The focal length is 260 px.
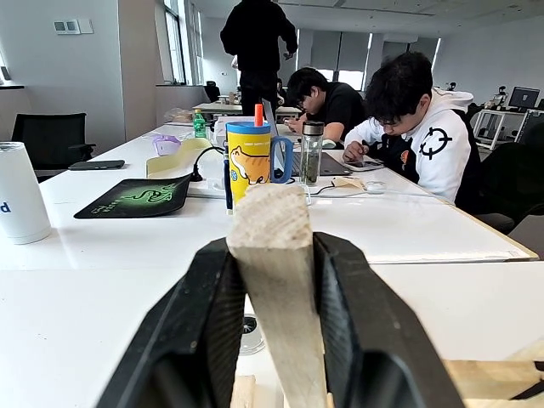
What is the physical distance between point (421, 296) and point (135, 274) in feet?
1.416

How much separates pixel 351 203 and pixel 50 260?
636 mm

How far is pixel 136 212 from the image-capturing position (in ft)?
1.944

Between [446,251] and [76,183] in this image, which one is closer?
[446,251]

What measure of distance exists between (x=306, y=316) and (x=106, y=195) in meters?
0.751

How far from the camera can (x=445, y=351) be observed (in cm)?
29.6

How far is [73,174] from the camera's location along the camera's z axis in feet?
2.686

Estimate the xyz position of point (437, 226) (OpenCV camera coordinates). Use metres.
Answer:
(0.356, 0.008, 0.577)

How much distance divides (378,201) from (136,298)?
1.991 ft

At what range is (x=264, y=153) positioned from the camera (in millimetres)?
479

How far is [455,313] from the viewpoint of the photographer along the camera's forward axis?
1.146 ft

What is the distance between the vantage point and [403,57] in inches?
31.90

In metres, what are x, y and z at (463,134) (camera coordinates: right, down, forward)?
(0.591, -0.281, 0.822)

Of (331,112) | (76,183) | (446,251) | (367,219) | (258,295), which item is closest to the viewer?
(258,295)

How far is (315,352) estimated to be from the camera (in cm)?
10.1

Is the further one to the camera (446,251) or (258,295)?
(446,251)

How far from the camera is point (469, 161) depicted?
0.888m

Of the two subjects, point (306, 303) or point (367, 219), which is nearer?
point (306, 303)

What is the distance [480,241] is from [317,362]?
0.574 m

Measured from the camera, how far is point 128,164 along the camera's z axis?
0.935m

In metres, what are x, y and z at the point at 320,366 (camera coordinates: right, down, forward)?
(0.018, 0.060, 0.108)

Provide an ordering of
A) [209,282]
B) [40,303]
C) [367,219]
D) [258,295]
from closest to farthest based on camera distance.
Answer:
[209,282] < [258,295] < [40,303] < [367,219]

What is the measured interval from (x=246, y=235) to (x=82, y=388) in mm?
291
